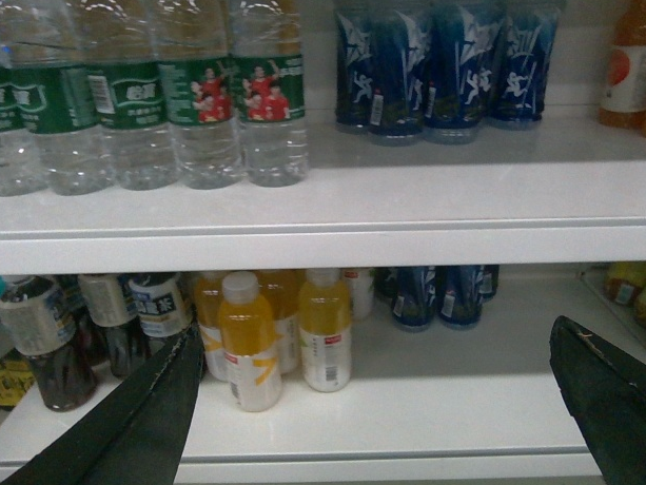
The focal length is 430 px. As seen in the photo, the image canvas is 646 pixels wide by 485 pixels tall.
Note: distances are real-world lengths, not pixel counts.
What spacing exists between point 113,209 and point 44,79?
0.118 meters

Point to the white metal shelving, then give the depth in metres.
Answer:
(410, 212), 0.358 metres

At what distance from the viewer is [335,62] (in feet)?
1.973

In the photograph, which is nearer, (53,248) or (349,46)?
(53,248)

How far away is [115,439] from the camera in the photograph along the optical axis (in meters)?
0.067

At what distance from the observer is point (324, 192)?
1.314ft

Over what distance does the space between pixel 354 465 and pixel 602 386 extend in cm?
46.7

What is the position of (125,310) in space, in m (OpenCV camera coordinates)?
(-0.250, 0.087, 0.543)

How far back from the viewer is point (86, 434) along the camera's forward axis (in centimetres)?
6.7

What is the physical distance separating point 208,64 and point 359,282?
39.1cm

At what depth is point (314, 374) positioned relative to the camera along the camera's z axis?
545 millimetres

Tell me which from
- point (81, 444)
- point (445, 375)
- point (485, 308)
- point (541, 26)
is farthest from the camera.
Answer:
point (485, 308)

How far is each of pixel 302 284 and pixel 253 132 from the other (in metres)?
0.227

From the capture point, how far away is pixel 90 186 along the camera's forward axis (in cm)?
41.4

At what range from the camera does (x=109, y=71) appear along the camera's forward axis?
0.361 metres

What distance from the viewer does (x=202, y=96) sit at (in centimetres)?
37.0

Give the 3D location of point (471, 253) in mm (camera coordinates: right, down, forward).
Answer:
(121, 9, 340)

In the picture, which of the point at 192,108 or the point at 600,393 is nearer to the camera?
the point at 600,393

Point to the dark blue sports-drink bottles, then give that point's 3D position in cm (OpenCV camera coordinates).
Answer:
(442, 60), at (13.8, -21.0, 48.7)
